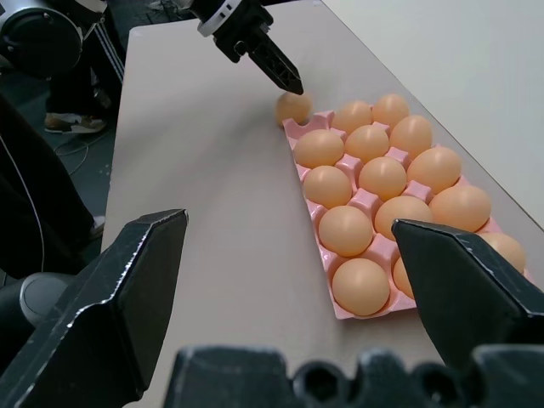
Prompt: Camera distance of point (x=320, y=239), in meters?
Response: 0.265 m

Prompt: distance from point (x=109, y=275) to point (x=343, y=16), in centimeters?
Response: 68.3 cm

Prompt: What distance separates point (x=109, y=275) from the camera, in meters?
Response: 0.062 m

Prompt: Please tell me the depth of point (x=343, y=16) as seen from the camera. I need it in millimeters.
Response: 617 mm

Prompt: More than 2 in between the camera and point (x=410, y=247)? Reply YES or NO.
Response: YES

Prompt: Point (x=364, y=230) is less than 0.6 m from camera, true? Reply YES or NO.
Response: YES

